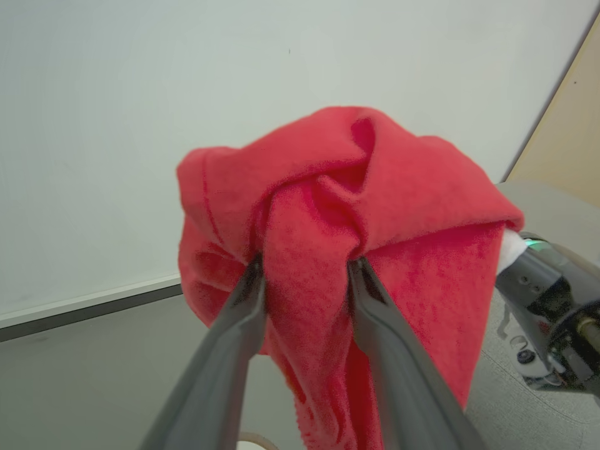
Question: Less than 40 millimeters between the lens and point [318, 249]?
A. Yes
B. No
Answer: B.

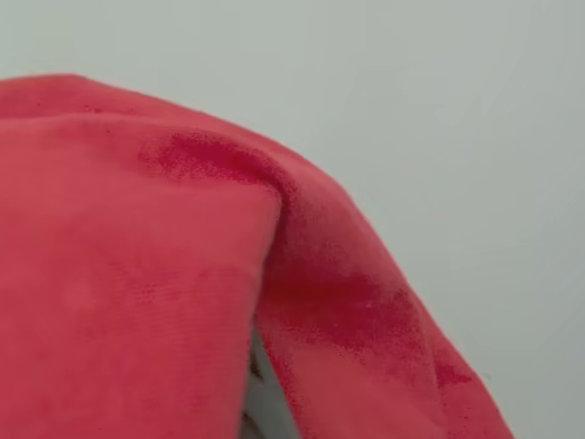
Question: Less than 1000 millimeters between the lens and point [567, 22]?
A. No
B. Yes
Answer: B.

